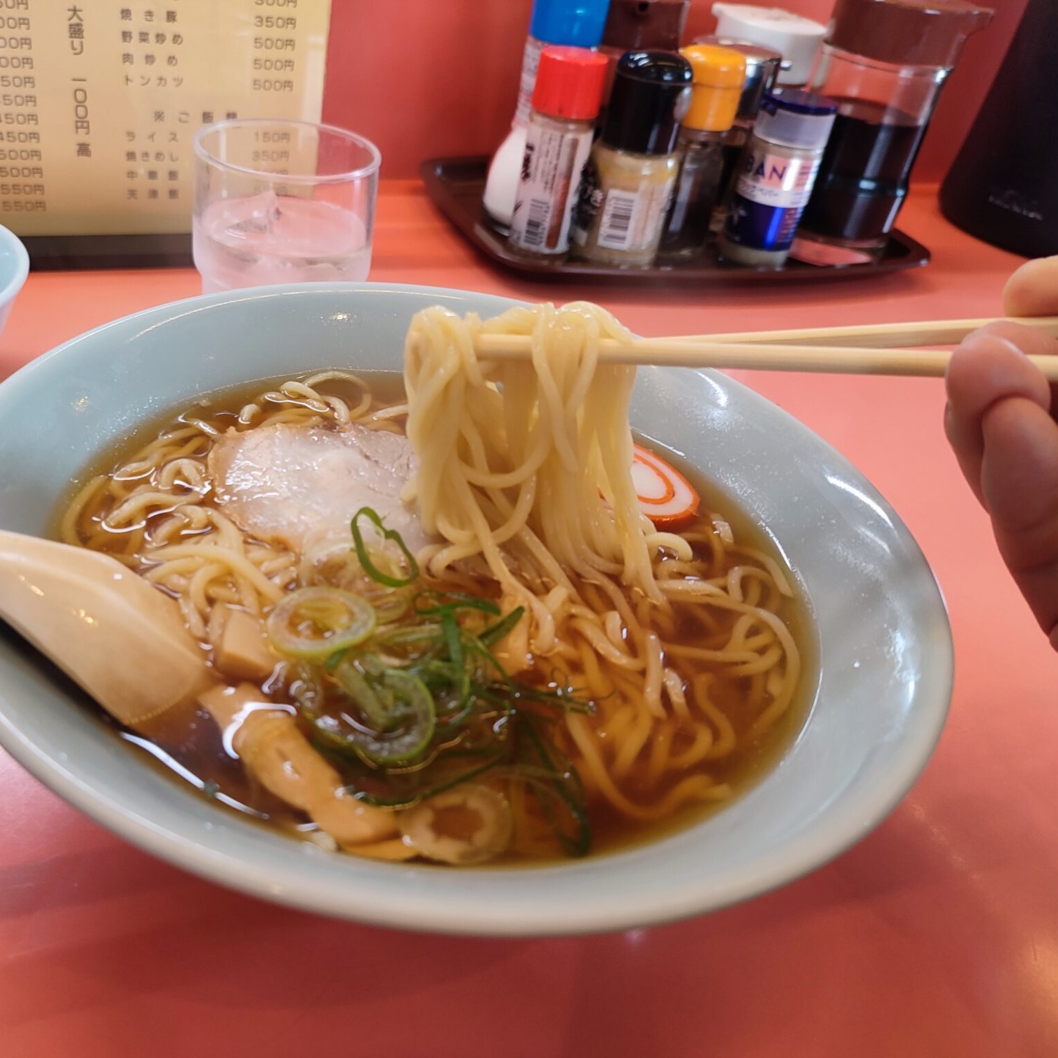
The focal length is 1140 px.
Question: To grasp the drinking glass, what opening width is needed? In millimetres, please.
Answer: My estimate is 68 mm.

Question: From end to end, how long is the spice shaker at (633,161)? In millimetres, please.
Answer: It measures roughly 86 mm.

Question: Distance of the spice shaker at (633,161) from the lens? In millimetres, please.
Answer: About 447 mm from the camera.

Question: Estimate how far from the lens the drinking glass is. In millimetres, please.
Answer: The camera is 417 mm from the drinking glass.

